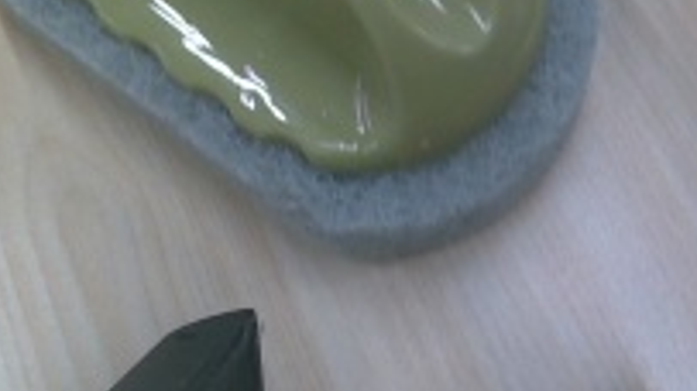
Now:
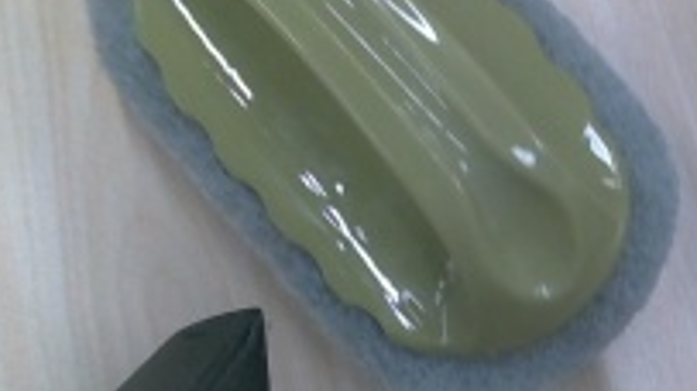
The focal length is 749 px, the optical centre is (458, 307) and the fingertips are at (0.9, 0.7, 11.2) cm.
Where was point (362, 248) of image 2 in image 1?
[269, 72]
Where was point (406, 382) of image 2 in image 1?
[342, 211]
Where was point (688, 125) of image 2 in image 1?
out of view
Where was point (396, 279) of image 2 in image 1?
[312, 97]
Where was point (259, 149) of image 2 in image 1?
out of view
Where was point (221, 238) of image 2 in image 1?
[119, 122]
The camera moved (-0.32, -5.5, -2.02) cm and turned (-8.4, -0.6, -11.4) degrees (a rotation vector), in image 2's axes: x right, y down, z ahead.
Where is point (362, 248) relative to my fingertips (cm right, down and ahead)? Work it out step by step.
Same point in image 1: (269, 72)
Lens distortion: small
Corrected for the turn = (269, 72) rotated by (8.4, 0.6, 11.4) degrees = (330, -89)
Parallax in y = -89 - 248 = -337 px
Pixels from centre = -89 - 307 = -396 px
Depth = (focal length × move down - pixels from centre × move ahead) / parallax = (749 × (-5.5) - (-396) × (-2.02)) / (-337) = (-4119.5 - 799.92) / (-337) = -4919.42 / (-337) = 14.6 cm
Right of the camera = (x - centre x) × depth / focal length = (362 - 458) × 14.6 / 749 = -1.9 cm
Down from the camera = (y - centre y) × depth / focal length = (248 - 307) × 14.6 / 749 = -1.2 cm
From the fingertips = (right, down, depth) - fingertips = (-1.9, -1.2, 14.6) - (0.9, 0.7, 11.2) = (-2.8, -1.9, 3.4) cm
Between the fingers? no
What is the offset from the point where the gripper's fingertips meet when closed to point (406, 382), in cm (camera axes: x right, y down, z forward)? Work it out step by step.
Same point in image 1: (342, 211)
Lens distortion: small
Corrected for the turn = (342, 211) rotated by (8.4, 0.6, 11.4) degrees = (379, 76)
Parallax in y = 76 - 382 = -306 px
Pixels from centre = 76 - 307 = -231 px
Depth = (focal length × move down - pixels from centre × move ahead) / parallax = (749 × (-5.5) - (-231) × (-2.02)) / (-306) = (-4119.5 - 466.62) / (-306) = -4586.12 / (-306) = 15.0 cm
Right of the camera = (x - centre x) × depth / focal length = (406 - 458) × 15.0 / 749 = -1.0 cm
Down from the camera = (y - centre y) × depth / focal length = (382 - 307) × 15.0 / 749 = 1.5 cm
From the fingertips = (right, down, depth) - fingertips = (-1.0, 1.5, 15.0) - (0.9, 0.7, 11.2) = (-1.9, 0.8, 3.8) cm
Between the fingers? no
